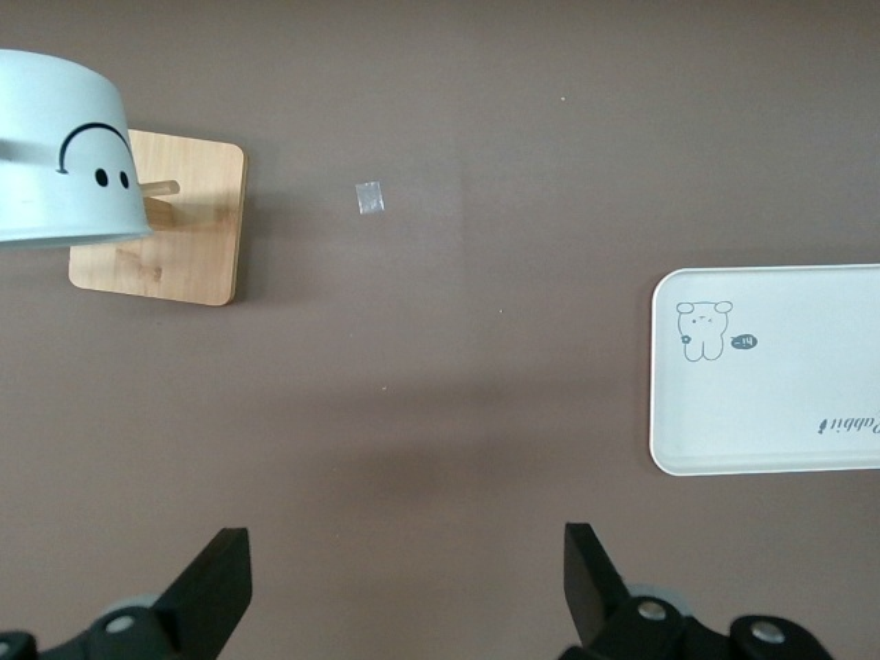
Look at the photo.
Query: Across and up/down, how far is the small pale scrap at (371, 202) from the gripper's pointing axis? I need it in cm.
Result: left by 6.3, then up by 16.3
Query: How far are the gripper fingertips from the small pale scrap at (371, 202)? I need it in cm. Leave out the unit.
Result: 42.3
